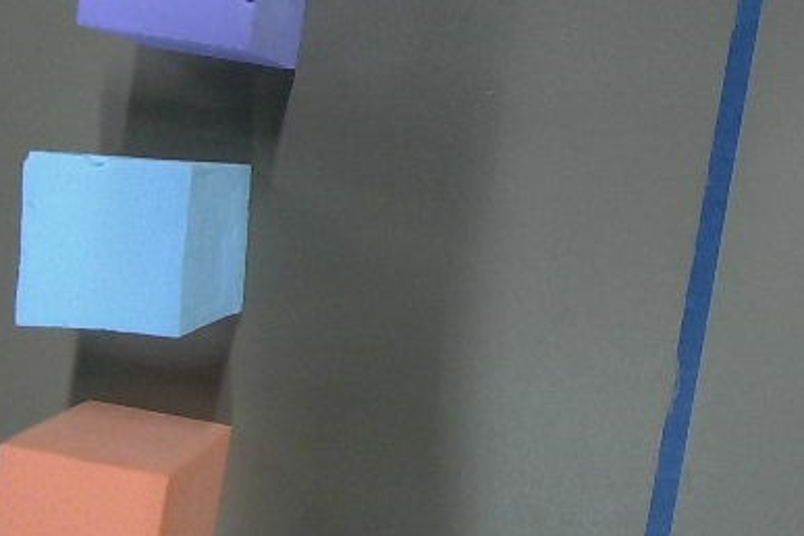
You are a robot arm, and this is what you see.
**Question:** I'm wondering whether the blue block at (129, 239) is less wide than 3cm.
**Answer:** no

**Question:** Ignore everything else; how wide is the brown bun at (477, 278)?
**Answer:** no brown bun in this image

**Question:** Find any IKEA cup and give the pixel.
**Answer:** not in frame

